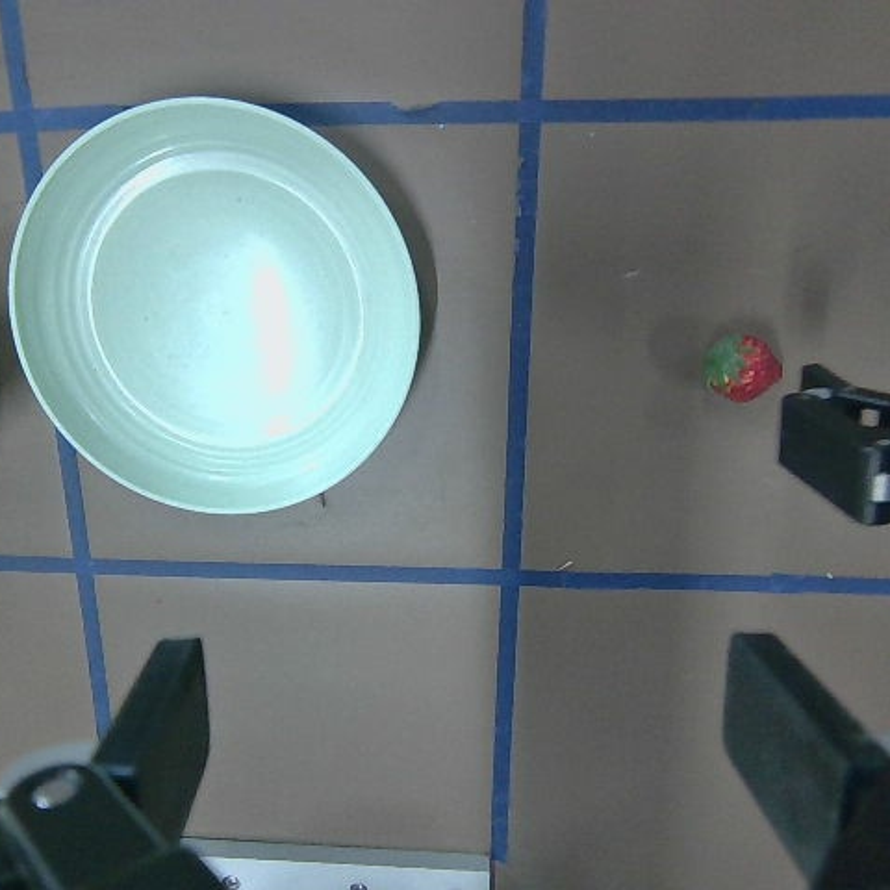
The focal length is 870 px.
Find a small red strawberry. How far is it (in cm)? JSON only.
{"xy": [744, 369], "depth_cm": 39.7}
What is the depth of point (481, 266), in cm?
41.9
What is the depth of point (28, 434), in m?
0.465
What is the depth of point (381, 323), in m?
0.419
